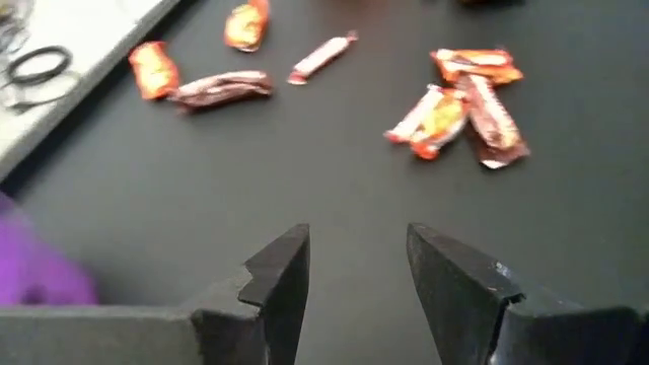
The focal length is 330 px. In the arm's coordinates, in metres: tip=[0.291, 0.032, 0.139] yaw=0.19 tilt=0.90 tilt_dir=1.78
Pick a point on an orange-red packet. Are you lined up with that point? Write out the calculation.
Orange-red packet: pixel (485, 62)
Going straight down, the gripper lands at: (348, 317)
Gap right in the image ≈ 0.140 m
Gap up in the image ≈ 0.224 m
Image right, in the arm's axes = (cos(yaw), sin(yaw)) = (cos(0.19), sin(0.19)) = (0.982, 0.189)
Image up, in the arm's axes = (-sin(yaw), cos(yaw)) = (-0.189, 0.982)
Move = gap right × image right + gap up × image up = 0.140 × (0.982, 0.189) + 0.224 × (-0.189, 0.982) = (0.095, 0.246) m
New position = tip + move = (0.291, 0.032) + (0.095, 0.246) = (0.386, 0.278) m
Length of the move = √(0.095² + 0.246²) = 0.264 m
Lined up (within 0.02 m)? 0.264 ≥ 0.02, so no
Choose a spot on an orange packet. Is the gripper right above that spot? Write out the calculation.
Orange packet: pixel (152, 64)
Going straight down, the gripper lands at: (348, 317)
Gap right in the image ≈ -0.199 m
Gap up in the image ≈ 0.250 m
Image right, in the arm's axes = (cos(yaw), sin(yaw)) = (cos(0.19), sin(0.19)) = (0.982, 0.189)
Image up, in the arm's axes = (-sin(yaw), cos(yaw)) = (-0.189, 0.982)
Move = gap right × image right + gap up × image up = -0.199 × (0.982, 0.189) + 0.250 × (-0.189, 0.982) = (-0.243, 0.208) m
New position = tip + move = (0.291, 0.032) + (-0.243, 0.208) = (0.048, 0.240) m
Length of the move = √((-0.243)² + 0.208²) = 0.320 m
Lined up (within 0.02 m)? 0.320 ≥ 0.02, so no
